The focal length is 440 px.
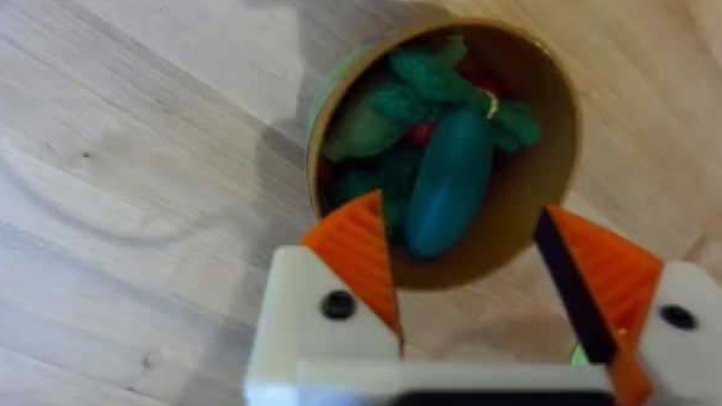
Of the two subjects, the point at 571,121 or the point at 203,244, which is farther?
the point at 203,244

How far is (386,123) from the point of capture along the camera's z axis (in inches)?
8.25

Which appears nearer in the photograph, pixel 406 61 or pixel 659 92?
pixel 406 61

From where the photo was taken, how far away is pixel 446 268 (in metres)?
0.254

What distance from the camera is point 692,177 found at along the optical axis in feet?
1.250

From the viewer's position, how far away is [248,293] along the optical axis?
0.324 m

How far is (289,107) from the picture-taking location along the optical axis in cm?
28.1

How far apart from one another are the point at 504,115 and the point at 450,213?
5.6 centimetres

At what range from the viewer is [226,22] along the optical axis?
25.5cm

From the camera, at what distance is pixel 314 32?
26.8 cm

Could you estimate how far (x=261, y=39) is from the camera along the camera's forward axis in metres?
0.262

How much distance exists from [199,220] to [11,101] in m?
0.122

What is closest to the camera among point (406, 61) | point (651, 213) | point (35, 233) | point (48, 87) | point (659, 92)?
point (406, 61)

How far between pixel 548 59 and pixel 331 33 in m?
0.128

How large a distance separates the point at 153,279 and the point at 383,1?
237 mm

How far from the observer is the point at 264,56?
0.267 metres

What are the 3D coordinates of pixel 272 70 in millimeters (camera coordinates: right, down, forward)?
(-54, -81, 270)

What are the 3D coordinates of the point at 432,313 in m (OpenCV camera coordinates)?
(0.060, 0.093, 0.372)

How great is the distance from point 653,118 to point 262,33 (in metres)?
0.300

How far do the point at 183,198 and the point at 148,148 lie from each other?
0.124ft

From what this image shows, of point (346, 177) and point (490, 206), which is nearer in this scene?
point (346, 177)

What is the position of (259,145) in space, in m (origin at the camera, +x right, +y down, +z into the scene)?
(-0.066, -0.037, 0.286)

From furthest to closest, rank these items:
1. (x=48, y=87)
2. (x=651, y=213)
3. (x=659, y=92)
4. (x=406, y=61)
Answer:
(x=651, y=213), (x=659, y=92), (x=48, y=87), (x=406, y=61)
